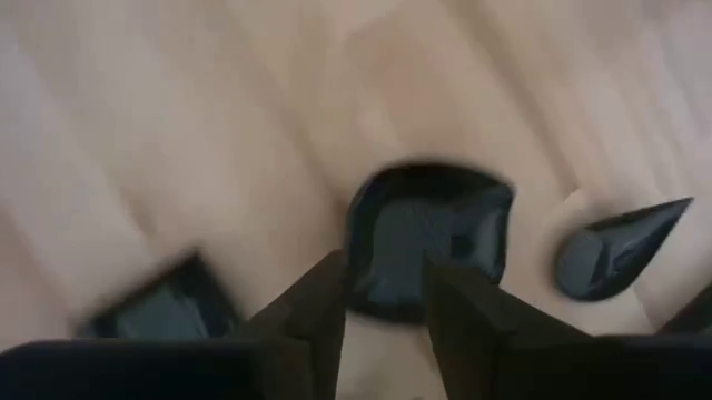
Prompt: Sideways distance, fingertips to the teardrop seen at <617, 250> in cm?
Response: 15.4 cm right.

Prompt: Sideways distance, fingertips to the square plate seen at <167, 306> in cm?
Response: 9.6 cm left.

Prompt: Sideways distance, fingertips to the rounded plate seen at <428, 240> in cm?
Response: 2.8 cm right.

Prompt: Forward gap along the tool axis between gripper tips and the teardrop seen at <617, 250> in cm?
Response: 10.2 cm.

